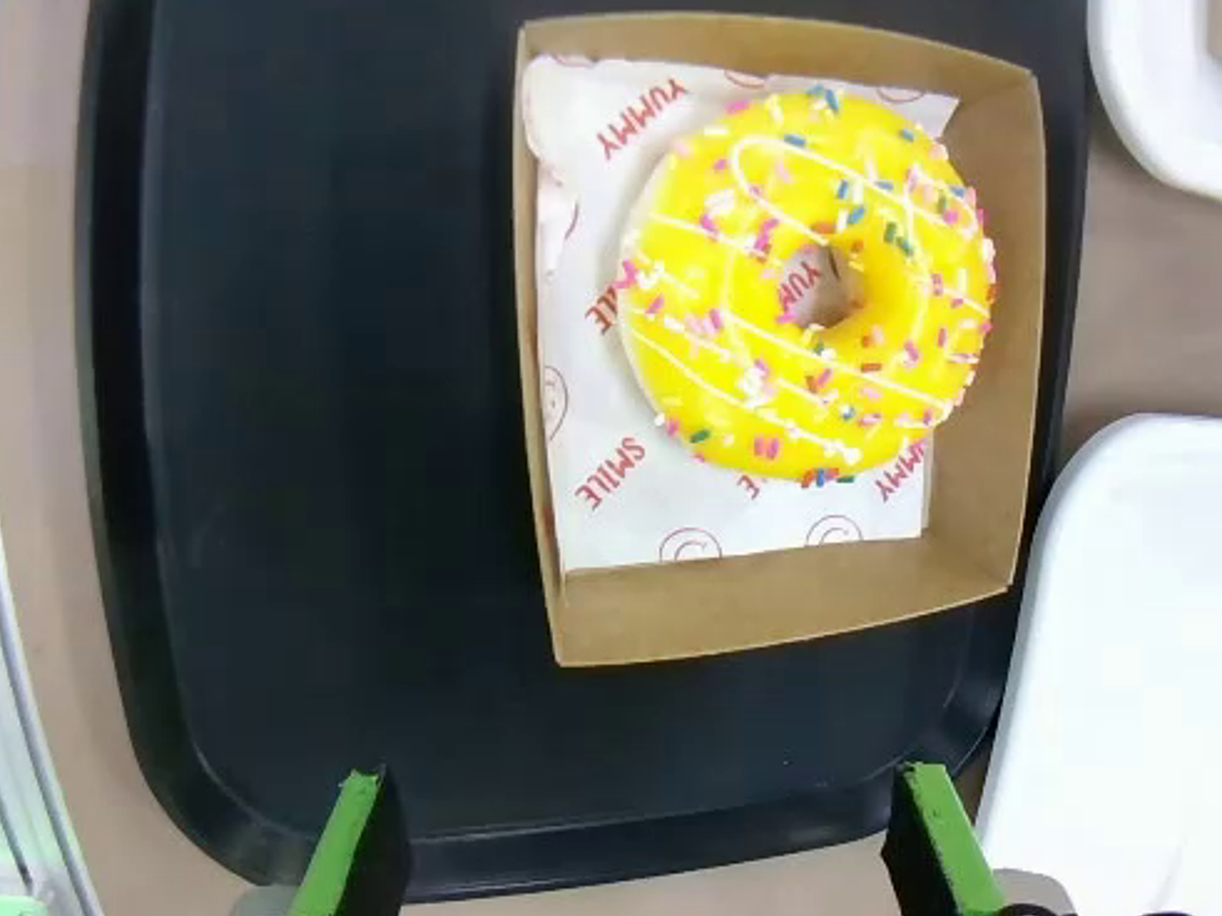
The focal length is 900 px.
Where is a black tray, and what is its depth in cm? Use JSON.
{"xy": [297, 113], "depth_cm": 18.4}
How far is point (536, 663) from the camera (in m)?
0.242
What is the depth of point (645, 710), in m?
0.258
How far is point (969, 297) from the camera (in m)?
0.203
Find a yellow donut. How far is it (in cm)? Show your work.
Location: (762, 394)
Opposite edges: (744, 470), (867, 102)
Span in the image = √((867 − 744)² + (470 − 102)²) = 388 px
Real span ≈ 9.1 cm
Distance from the camera = focal length × real span ÷ span in the image = 900 × 9.1 ÷ 388 = 21.1 cm
